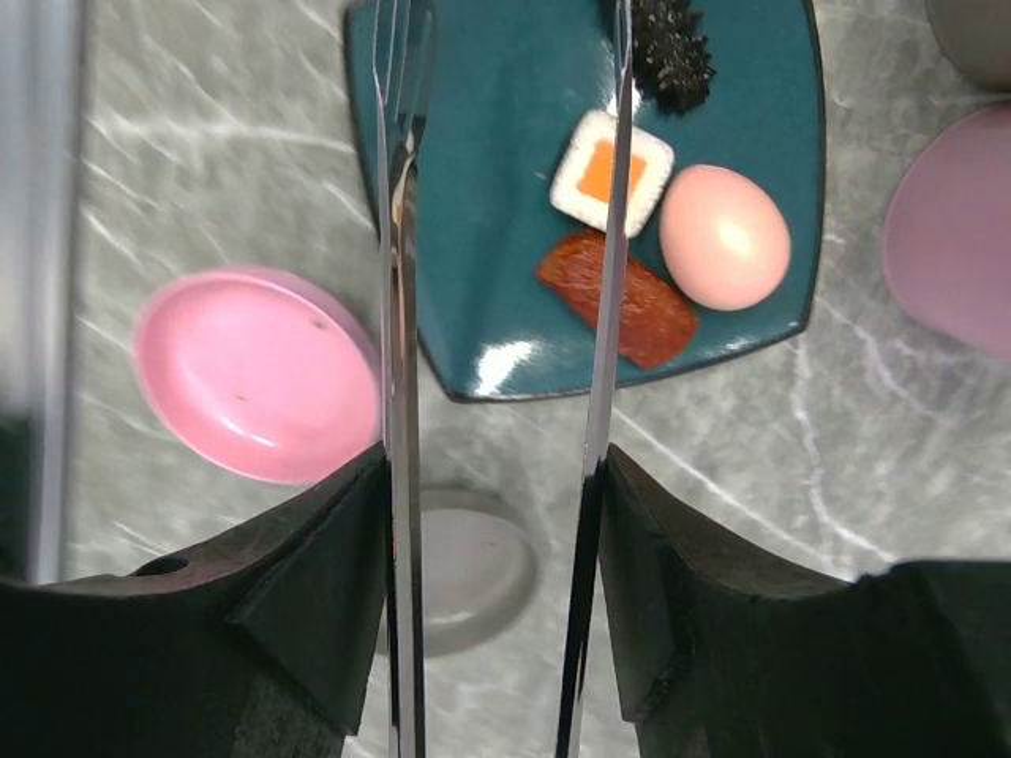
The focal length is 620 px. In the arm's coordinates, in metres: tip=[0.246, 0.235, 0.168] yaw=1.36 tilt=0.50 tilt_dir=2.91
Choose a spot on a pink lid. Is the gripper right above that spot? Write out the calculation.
Pink lid: at (255, 363)
Going straight down, the gripper lands at: (505, 302)
Gap right in the image ≈ -0.121 m
Gap up in the image ≈ -0.033 m
Image right, in the arm's axes = (cos(yaw), sin(yaw)) = (cos(1.36), sin(1.36)) = (0.209, 0.978)
Image up, in the arm's axes = (-sin(yaw), cos(yaw)) = (-0.978, 0.209)
Move = gap right × image right + gap up × image up = -0.121 × (0.209, 0.978) + (-0.033) × (-0.978, 0.209) = (0.007, -0.125) m
Goal = tip + move = (0.246, 0.235) + (0.007, -0.125) = (0.253, 0.110) m
Distance to move = √(0.007² + (-0.125)²) = 0.125 m
Lined up (within 0.02 m)? 0.125 ≥ 0.02, so no
